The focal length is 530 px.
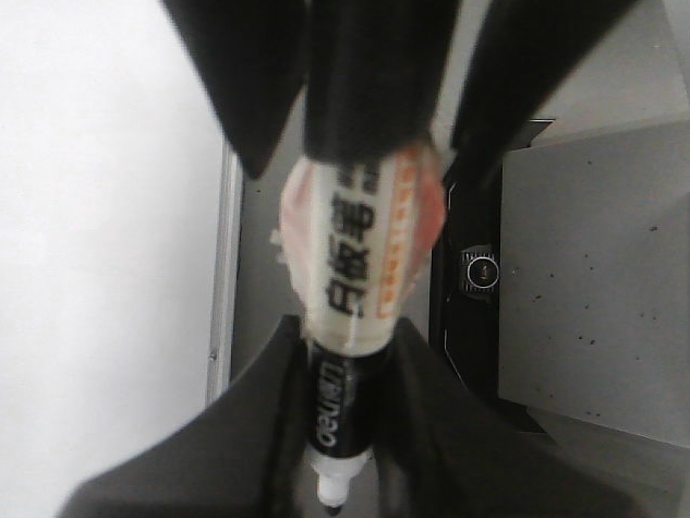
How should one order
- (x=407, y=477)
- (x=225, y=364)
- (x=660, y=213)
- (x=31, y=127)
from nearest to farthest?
(x=407, y=477), (x=31, y=127), (x=225, y=364), (x=660, y=213)

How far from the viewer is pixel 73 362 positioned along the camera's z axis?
28.9 centimetres

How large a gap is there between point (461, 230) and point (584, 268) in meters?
0.316

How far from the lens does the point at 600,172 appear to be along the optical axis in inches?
23.14

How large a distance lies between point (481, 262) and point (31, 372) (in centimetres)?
69.3

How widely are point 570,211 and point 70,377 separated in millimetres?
556

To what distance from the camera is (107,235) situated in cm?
30.0

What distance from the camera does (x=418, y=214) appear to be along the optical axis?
8.5 cm

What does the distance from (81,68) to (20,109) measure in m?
0.041

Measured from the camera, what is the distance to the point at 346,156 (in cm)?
7.6

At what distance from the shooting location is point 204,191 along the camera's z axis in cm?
35.3

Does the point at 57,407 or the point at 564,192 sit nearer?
the point at 57,407

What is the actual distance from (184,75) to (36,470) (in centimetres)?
23.6

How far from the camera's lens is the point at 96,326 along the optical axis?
0.298 m

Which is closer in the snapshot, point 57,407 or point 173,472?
point 173,472

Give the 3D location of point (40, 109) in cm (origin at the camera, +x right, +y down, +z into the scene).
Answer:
(-15.2, -7.5, 26.7)

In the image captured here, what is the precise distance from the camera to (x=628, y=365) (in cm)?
54.0

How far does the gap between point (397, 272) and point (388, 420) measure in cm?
3.0

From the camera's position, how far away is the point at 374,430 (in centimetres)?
11.3

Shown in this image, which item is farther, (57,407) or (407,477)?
(57,407)

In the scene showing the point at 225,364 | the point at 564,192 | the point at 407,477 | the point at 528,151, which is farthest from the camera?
the point at 528,151

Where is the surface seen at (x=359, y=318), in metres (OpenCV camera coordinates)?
(0.002, 0.010, 0.093)

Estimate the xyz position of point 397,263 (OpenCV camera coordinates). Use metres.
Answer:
(0.009, 0.001, 0.088)
